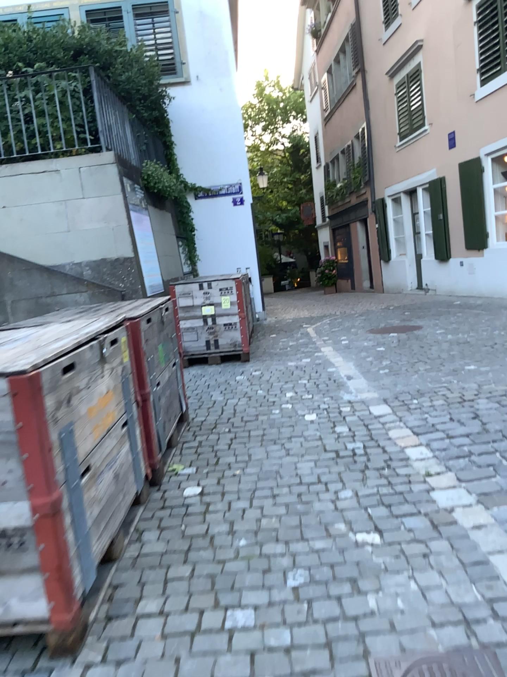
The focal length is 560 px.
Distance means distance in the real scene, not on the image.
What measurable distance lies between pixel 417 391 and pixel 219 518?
2.26 m

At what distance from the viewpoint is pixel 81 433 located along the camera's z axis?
2.04 meters

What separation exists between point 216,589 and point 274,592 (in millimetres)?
220

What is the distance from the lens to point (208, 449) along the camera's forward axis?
11.8ft

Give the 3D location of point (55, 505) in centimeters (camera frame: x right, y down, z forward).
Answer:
(-61, 54, 173)

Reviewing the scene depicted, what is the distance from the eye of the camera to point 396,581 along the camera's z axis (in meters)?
2.01

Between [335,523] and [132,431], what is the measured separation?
1.08 m

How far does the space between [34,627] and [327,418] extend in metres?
2.53

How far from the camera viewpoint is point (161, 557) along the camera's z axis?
2332mm

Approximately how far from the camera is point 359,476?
2945mm

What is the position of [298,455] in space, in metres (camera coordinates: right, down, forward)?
(0.28, 0.74, 3.34)

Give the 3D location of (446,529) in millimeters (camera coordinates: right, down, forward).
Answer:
(808, 823, 2328)

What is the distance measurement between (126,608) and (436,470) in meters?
1.67

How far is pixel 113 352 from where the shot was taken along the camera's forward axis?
2492 millimetres

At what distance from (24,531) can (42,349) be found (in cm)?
60

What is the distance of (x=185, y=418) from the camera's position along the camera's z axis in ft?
13.9

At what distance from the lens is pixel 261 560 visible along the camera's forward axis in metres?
2.25

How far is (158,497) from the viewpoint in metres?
2.93
